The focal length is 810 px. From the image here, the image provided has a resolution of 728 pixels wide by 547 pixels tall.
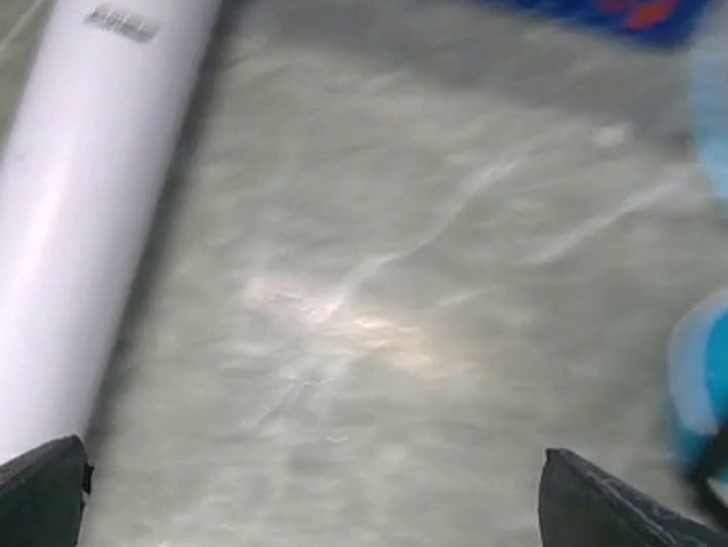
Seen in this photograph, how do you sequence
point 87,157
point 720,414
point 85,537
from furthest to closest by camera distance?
point 85,537, point 87,157, point 720,414

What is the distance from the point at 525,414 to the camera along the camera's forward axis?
35.3 cm

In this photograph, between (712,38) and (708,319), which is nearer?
(708,319)

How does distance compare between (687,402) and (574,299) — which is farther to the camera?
(574,299)

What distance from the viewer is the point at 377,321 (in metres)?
0.369

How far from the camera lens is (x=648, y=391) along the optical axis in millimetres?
350

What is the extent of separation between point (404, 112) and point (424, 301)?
0.090 m

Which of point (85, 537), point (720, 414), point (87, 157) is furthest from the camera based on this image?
point (85, 537)

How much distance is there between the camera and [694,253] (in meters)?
0.361

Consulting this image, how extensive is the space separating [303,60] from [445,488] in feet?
0.697

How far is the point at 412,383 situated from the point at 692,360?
0.117 m

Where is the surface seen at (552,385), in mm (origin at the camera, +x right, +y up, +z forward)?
(83, -50, 355)

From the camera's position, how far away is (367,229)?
1.240ft

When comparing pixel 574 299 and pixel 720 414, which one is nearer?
pixel 720 414

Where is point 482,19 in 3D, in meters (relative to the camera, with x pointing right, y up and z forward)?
(0.055, 0.118, 0.394)

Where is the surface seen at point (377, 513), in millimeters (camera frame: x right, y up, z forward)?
(6, -107, 350)

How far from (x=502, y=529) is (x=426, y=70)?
0.701 feet

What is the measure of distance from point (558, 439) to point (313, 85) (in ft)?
0.658

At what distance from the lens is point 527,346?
1.180 feet

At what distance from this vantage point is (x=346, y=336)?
369mm

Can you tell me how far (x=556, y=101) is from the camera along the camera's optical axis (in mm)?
382

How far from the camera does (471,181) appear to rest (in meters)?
0.378

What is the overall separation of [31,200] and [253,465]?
0.487 ft
